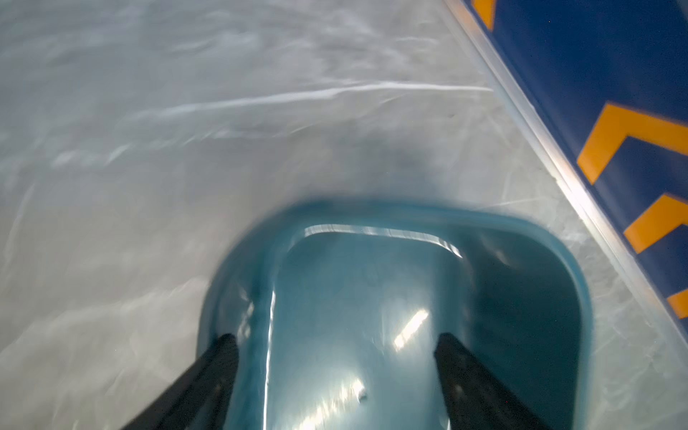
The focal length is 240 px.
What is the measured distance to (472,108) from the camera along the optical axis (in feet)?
0.545

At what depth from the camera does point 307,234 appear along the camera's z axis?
0.153m

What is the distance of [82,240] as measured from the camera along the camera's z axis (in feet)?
0.468

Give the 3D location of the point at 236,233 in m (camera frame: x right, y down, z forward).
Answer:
(-0.063, 0.015, 0.152)

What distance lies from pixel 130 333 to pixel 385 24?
0.242 m

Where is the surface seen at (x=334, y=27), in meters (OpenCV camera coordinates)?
(-0.001, -0.108, 0.154)

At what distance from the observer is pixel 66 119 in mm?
140

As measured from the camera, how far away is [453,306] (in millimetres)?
163

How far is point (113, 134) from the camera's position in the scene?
143 millimetres

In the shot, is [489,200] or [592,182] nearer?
[489,200]

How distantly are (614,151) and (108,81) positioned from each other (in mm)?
364

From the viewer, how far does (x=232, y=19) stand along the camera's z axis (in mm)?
148

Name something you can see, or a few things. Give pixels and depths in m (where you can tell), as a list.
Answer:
- teal tray (551, 238)
- blue side wall (596, 74): 0.174 m

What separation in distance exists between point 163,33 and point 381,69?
0.440 ft

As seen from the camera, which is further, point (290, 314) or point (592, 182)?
point (592, 182)

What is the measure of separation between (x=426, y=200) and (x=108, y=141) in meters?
0.200

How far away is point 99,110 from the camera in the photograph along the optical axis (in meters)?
0.141
